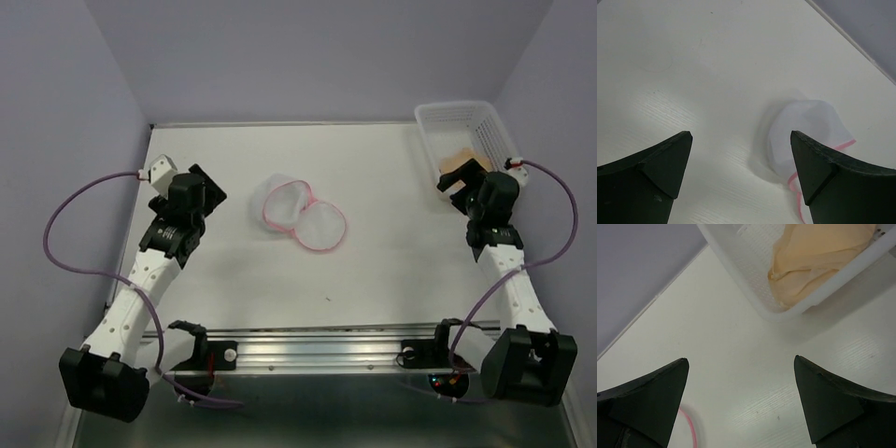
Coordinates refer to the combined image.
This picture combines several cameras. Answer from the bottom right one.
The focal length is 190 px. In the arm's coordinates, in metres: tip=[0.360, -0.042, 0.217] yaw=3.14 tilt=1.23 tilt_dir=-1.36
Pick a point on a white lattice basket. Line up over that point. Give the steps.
White lattice basket: pixel (751, 294)
Going straight down, the gripper lands at: (804, 377)
Gap right in the picture ≈ -0.036 m
Gap up in the picture ≈ 0.112 m
Picture right, in the arm's axes = (cos(yaw), sin(yaw)) = (cos(3.14), sin(3.14)) = (-1.000, 0.002)
Picture up, in the arm's axes = (-sin(yaw), cos(yaw)) = (-0.002, -1.000)
Move = gap right · picture right + gap up · picture up = -0.036 · (-1.000, 0.002) + 0.112 · (-0.002, -1.000) = (0.036, -0.112) m
Goal = tip + move = (0.360, -0.042) + (0.036, -0.112) = (0.396, -0.154) m
Distance to move = √(0.036² + (-0.112)²) = 0.118 m
Lined up to begin with (within 0.02 m)? 0.118 ≥ 0.02, so no
